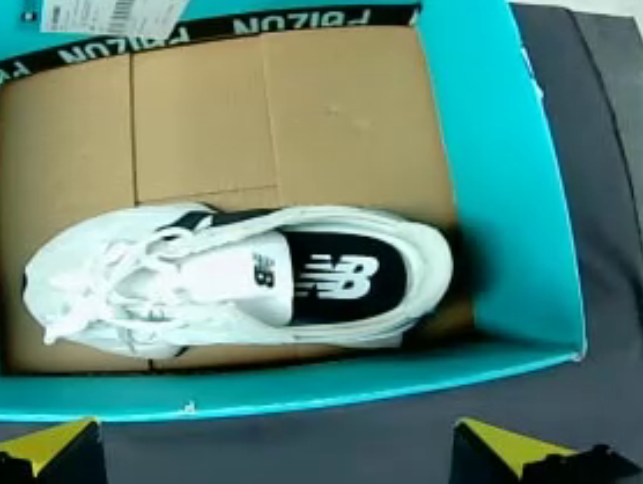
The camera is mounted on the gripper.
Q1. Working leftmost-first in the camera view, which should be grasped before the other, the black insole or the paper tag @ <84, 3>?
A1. The paper tag

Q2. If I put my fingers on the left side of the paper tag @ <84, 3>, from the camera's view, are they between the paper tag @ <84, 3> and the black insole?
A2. No

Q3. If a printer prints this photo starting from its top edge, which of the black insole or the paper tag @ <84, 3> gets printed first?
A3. The paper tag

